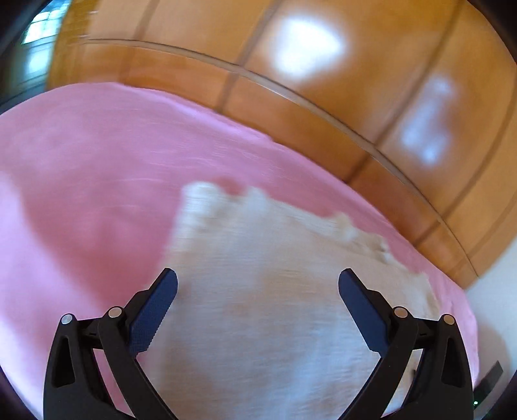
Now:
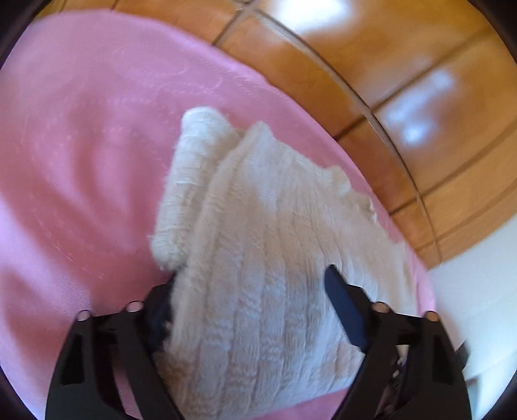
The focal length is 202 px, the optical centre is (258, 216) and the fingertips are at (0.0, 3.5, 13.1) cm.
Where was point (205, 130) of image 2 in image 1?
[203, 204]
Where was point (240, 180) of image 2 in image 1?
[230, 248]
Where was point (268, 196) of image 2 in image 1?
[257, 257]
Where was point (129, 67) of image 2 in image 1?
[139, 147]
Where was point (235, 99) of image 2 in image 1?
[236, 166]
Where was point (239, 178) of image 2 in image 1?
[229, 246]
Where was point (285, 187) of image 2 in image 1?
[276, 247]
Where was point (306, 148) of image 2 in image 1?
[308, 201]
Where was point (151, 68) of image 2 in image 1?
[159, 146]
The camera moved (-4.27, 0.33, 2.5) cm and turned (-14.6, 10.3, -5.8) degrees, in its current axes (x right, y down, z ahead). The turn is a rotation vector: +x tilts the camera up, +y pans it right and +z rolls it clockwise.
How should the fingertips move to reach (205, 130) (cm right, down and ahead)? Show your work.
Match in image 1: (203, 204)
Lens distortion: too large to triangulate
Estimated depth ≈ 14.9 cm
Right of the camera ≈ -4.3 cm
Down from the camera ≈ -7.1 cm
From the fingertips = (right, down, depth) - fingertips = (-4.3, -7.1, 14.9) - (0.0, 3.5, 13.1) = (-4.3, -10.6, 1.8) cm
If I closed now, would that point be between the fingertips? no
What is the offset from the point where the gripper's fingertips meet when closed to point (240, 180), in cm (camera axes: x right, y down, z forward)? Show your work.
Match in image 1: (230, 248)
Lens distortion: small
Corrected for the turn = (230, 248) rotated by (14.6, -10.3, 5.8) degrees = (191, 191)
Disparity in x = 191 - 240 = -49 px
Pixels from centre = 191 - 258 = -67 px
Depth = (focal length · move right - pixels from centre · move ahead) / disparity = (202 · (-4.27) - (-67) · 2.5) / (-49) = (-862.54 - (-167.5)) / (-49) = -695.04 / (-49) = 14.2 cm
Right of the camera = (x - centre x) · depth / focal length = (240 - 258) · 14.2 / 202 = -1.3 cm
Down from the camera = (y - centre y) · depth / focal length = (180 - 216) · 14.2 / 202 = -2.5 cm
From the fingertips = (right, down, depth) - fingertips = (-1.3, -2.5, 14.2) - (0.0, 3.5, 13.1) = (-1.3, -6.0, 1.1) cm
If I closed now, would that point be between the fingertips? no
